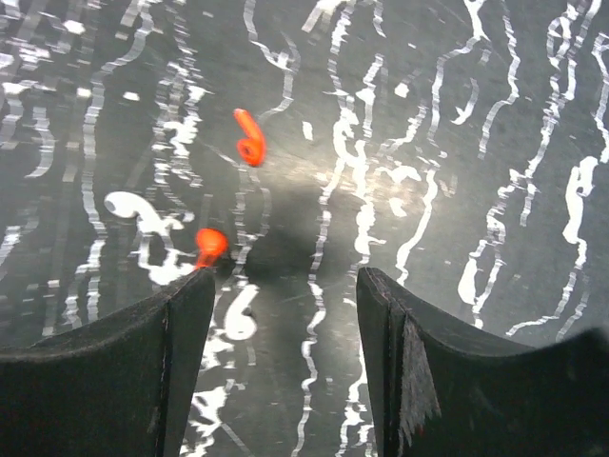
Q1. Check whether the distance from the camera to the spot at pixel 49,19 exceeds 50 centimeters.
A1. No

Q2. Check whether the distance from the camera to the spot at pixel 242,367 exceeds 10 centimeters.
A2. Yes

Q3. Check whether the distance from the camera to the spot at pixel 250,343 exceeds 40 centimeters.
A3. No

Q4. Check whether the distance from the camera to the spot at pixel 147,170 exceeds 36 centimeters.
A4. No

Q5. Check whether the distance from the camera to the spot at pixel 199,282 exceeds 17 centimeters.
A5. No

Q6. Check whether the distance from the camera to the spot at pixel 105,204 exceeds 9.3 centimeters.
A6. Yes

